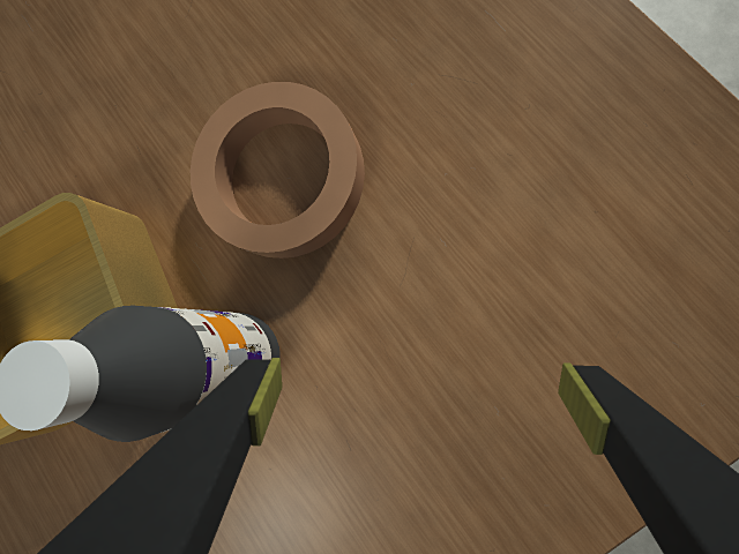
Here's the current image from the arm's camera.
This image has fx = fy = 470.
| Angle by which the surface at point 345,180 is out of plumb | 90 degrees |
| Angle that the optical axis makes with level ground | 78 degrees |
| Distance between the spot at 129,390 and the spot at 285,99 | 19.8 cm |
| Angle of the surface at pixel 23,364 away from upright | 90 degrees |
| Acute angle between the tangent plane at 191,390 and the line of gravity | 0 degrees |
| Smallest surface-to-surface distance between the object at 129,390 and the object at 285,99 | 4.0 cm |
